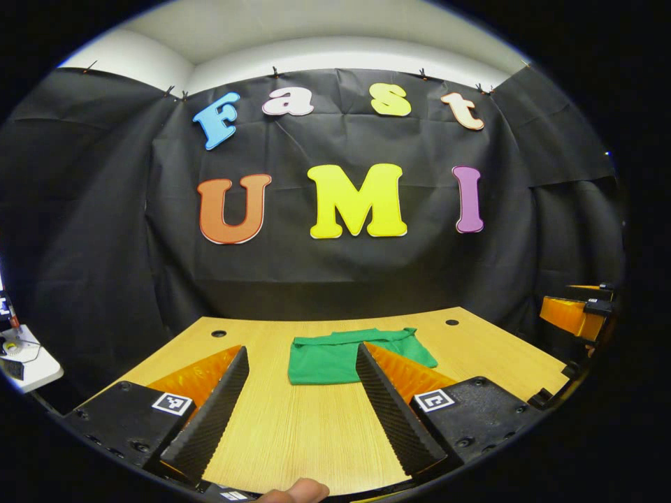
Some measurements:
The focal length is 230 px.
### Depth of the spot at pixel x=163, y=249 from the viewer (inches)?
27.2 inches

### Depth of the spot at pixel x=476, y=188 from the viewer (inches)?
28.6 inches

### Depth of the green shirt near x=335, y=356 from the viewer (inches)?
20.8 inches

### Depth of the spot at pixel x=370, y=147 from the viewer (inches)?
29.8 inches

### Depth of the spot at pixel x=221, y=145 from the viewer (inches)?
29.8 inches

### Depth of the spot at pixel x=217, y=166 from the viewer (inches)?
29.7 inches

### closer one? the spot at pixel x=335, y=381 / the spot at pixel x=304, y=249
the spot at pixel x=335, y=381

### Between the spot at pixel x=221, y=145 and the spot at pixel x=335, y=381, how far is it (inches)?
40.2 inches

